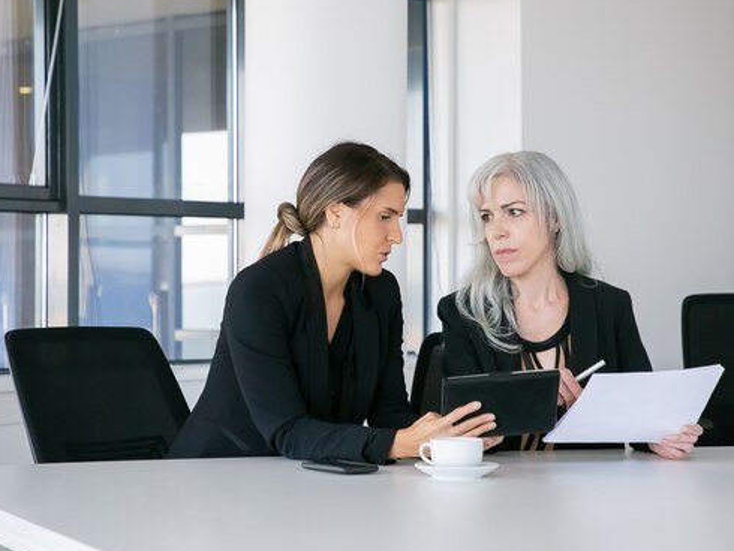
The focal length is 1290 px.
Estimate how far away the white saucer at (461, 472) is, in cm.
242.4
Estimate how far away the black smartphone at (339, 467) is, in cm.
249.8
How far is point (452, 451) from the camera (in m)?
2.463
